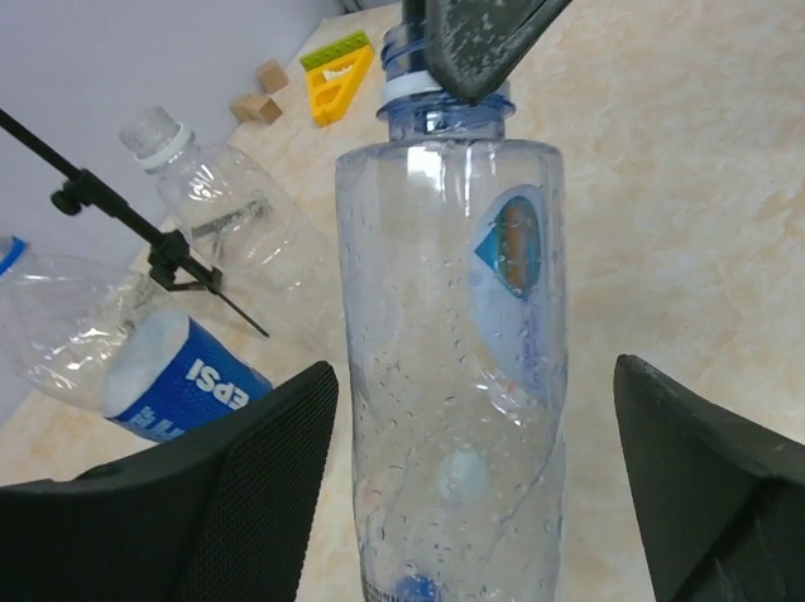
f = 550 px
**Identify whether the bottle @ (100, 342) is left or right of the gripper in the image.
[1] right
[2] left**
2

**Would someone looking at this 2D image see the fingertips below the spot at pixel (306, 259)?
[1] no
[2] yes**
2

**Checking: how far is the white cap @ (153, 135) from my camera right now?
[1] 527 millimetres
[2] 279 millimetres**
2

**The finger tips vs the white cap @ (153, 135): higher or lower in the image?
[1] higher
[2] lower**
2

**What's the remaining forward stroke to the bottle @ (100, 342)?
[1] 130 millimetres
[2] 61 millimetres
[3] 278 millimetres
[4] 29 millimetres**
2

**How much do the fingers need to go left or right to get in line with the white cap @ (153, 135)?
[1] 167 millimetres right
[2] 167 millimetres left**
2

